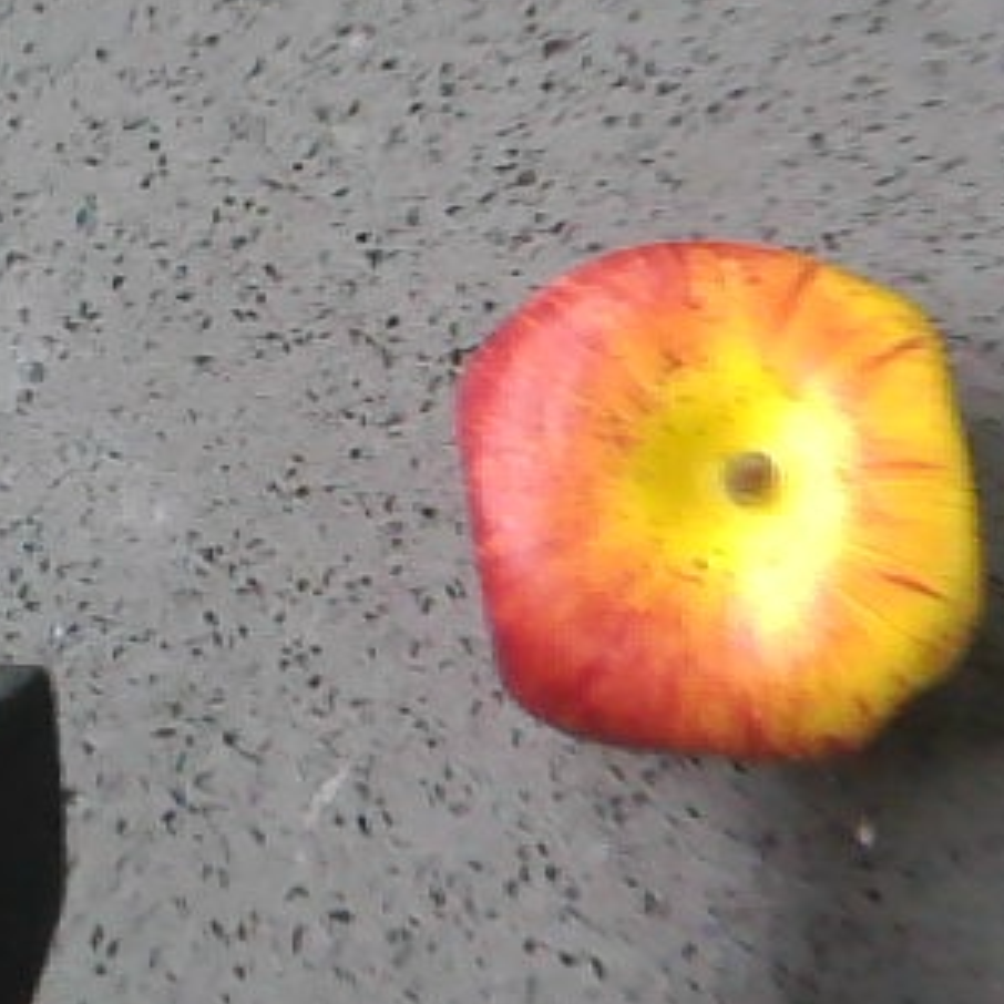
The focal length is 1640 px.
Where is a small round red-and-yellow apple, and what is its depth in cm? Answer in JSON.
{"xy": [726, 510], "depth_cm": 19.7}
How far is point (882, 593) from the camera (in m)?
0.196
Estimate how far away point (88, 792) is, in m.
0.245
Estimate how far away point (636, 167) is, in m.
0.271
